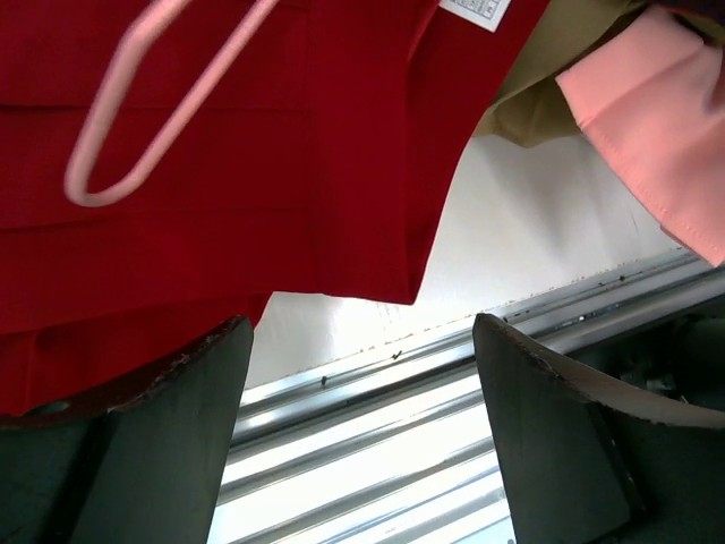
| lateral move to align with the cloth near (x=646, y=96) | right 12.4 centimetres |
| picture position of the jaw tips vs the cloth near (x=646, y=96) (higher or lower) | lower |
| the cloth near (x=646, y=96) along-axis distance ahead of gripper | 9.9 centimetres |
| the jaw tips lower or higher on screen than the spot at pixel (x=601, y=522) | higher |
